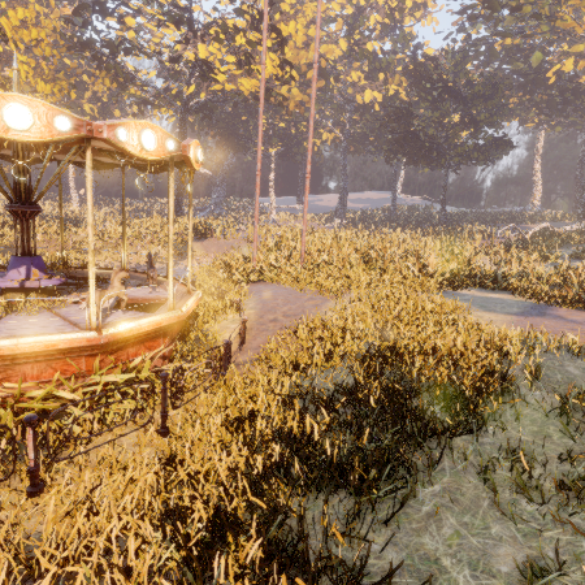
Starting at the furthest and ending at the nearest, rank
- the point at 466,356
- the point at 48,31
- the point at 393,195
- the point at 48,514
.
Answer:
1. the point at 393,195
2. the point at 48,31
3. the point at 466,356
4. the point at 48,514

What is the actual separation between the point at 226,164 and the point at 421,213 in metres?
35.3

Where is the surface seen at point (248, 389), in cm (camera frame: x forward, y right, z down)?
(835, -85, 192)

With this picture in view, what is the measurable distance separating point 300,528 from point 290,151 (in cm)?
7160

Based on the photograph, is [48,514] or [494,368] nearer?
[48,514]

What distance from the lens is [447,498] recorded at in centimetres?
493

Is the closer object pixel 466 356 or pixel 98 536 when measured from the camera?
pixel 98 536

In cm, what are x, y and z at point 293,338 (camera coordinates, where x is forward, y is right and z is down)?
(1073, 3, 118)

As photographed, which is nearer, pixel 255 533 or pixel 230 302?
pixel 255 533

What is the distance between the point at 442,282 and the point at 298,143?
50.2 m

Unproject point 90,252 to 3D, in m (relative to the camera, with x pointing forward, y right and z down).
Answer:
(7.41, -3.53, -0.70)

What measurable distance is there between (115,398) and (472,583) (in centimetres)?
689

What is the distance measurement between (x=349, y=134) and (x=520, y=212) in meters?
25.1

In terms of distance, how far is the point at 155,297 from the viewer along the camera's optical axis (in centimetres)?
1109

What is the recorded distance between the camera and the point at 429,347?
321 inches

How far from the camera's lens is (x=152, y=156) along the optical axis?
7887 mm

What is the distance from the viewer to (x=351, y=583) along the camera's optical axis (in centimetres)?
341

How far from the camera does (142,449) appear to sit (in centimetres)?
710

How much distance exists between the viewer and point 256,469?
5804 mm

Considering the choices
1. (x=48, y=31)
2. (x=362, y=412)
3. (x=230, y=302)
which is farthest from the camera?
(x=48, y=31)

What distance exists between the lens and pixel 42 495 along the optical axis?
6.11 metres

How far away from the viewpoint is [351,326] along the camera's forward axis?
409 inches

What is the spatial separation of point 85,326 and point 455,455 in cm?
685
